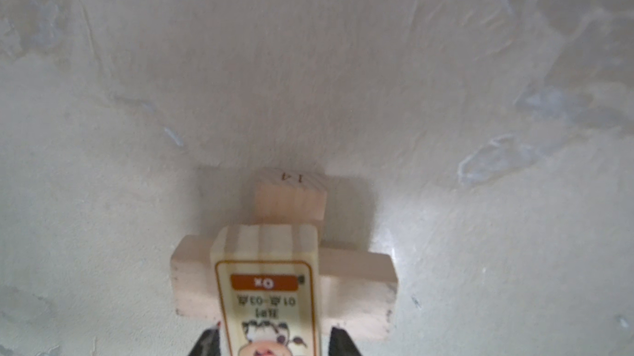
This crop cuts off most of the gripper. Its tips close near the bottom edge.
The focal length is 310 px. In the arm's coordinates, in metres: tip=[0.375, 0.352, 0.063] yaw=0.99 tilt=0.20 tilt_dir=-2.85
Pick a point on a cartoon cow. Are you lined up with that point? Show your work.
Cartoon cow: at (269, 333)
Spot straight below the gripper: (271, 351)
Offset right in the picture ≈ 0.000 m
Offset up in the picture ≈ 0.007 m
Picture right, in the arm's axes = (cos(yaw), sin(yaw)) = (cos(0.99), sin(0.99)) = (0.549, 0.836)
Picture up, in the arm's axes = (-sin(yaw), cos(yaw)) = (-0.836, 0.549)
Move = offset right · picture right + offset up · picture up = 0.000 · (0.549, 0.836) + 0.007 · (-0.836, 0.549) = (-0.006, 0.004) m
Target = tip + move = (0.375, 0.352) + (-0.006, 0.004) = (0.369, 0.356) m
Length of the move = √((-0.006)² + 0.004²) = 0.007 m
Lined up (within 0.02 m)? 0.007 < 0.02, so yes
